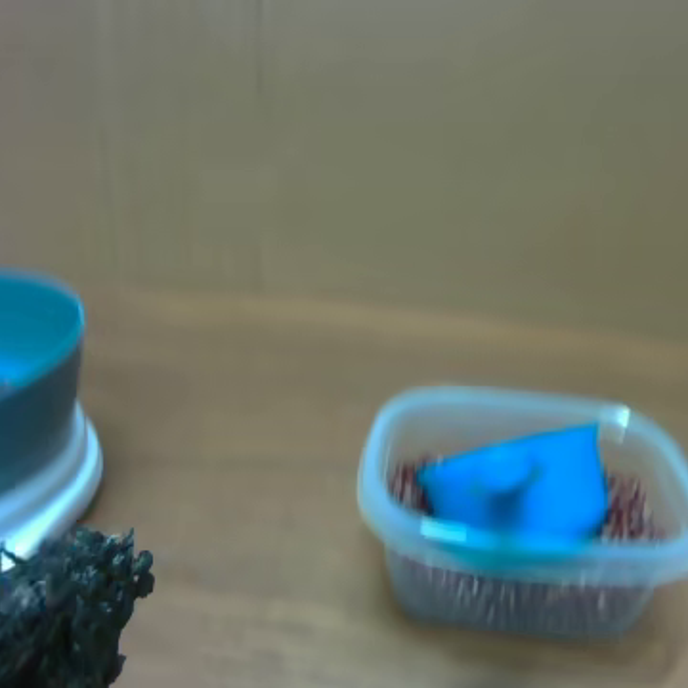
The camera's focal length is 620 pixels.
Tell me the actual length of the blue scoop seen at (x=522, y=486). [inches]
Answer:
Roughly 3.1 in at its longest.
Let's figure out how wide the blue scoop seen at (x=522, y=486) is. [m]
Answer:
I'd put it at 0.039 m.
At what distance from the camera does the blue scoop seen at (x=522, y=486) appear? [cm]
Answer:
The blue scoop seen at (x=522, y=486) sits about 26.0 cm away.
